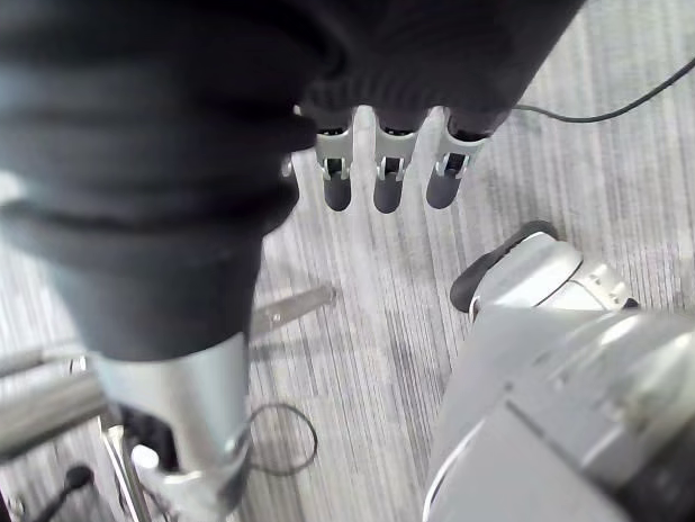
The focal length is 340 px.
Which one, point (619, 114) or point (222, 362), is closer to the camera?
point (222, 362)

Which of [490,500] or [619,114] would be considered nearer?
[490,500]

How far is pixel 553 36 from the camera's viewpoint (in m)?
0.067

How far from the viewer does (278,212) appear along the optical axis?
0.061m

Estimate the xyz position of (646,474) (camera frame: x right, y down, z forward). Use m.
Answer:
(0.090, 0.064, 0.100)

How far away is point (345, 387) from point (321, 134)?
63.4cm

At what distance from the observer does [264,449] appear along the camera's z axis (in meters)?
0.758

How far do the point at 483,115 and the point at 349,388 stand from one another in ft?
2.156

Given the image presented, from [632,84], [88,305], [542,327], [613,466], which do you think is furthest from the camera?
[632,84]

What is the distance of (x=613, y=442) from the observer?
111 mm

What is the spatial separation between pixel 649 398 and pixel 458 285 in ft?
1.497

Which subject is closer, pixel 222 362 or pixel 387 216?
pixel 222 362

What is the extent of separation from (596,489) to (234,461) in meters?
0.110

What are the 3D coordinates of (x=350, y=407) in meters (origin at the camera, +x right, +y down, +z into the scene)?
(0.006, 0.299, 0.681)

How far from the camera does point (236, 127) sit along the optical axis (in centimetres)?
4.8

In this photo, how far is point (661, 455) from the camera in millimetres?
103

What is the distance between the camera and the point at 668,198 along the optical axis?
0.484m

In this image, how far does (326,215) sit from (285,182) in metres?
0.597

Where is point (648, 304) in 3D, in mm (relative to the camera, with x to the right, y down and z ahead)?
(442, 64, 503)

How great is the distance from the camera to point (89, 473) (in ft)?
2.829

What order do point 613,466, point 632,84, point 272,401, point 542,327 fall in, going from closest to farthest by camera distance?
1. point 613,466
2. point 542,327
3. point 632,84
4. point 272,401

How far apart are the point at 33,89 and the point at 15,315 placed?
1140 mm

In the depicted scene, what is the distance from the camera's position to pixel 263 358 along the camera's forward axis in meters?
0.734
